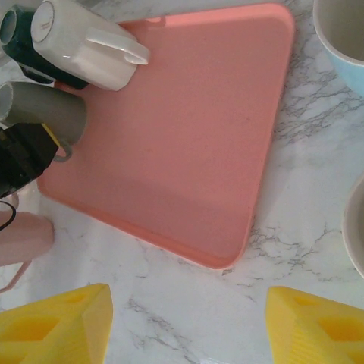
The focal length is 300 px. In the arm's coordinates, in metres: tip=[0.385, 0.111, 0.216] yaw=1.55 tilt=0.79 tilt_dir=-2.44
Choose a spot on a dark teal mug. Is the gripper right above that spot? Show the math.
Dark teal mug: at (16, 34)
Going straight down, the gripper lands at: (318, 252)
Gap right in the picture ≈ -0.303 m
Gap up in the picture ≈ 0.251 m
Picture right, in the arm's axes = (cos(yaw), sin(yaw)) = (cos(1.55), sin(1.55)) = (0.021, 1.000)
Picture up, in the arm's axes = (-sin(yaw), cos(yaw)) = (-1.000, 0.021)
Move = gap right × picture right + gap up × picture up = -0.303 × (0.021, 1.000) + 0.251 × (-1.000, 0.021) = (-0.257, -0.298) m
Target = tip + move = (0.385, 0.111) + (-0.257, -0.298) = (0.128, -0.187) m
Length of the move = √((-0.257)² + (-0.298)²) = 0.394 m
Lined up (within 0.02 m)? 0.394 ≥ 0.02, so no
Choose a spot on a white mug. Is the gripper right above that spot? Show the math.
White mug: at (85, 41)
Going straight down, the gripper lands at: (318, 252)
Gap right in the picture ≈ -0.214 m
Gap up in the picture ≈ 0.226 m
Picture right, in the arm's axes = (cos(yaw), sin(yaw)) = (cos(1.55), sin(1.55)) = (0.021, 1.000)
Picture up, in the arm's axes = (-sin(yaw), cos(yaw)) = (-1.000, 0.021)
Move = gap right × picture right + gap up × picture up = -0.214 × (0.021, 1.000) + 0.226 × (-1.000, 0.021) = (-0.230, -0.209) m
Target = tip + move = (0.385, 0.111) + (-0.230, -0.209) = (0.155, -0.098) m
Length of the move = √((-0.230)² + (-0.209)²) = 0.311 m
Lined up (within 0.02 m)? 0.311 ≥ 0.02, so no
